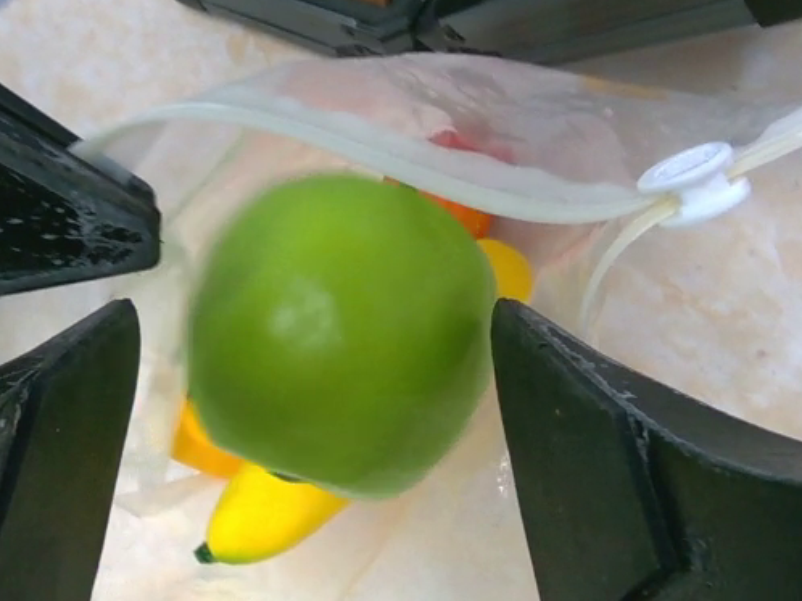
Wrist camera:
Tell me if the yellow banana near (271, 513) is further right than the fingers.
No.

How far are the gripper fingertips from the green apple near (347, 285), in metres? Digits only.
0.015

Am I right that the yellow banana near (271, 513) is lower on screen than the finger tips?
Yes.

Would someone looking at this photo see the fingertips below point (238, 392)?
No.

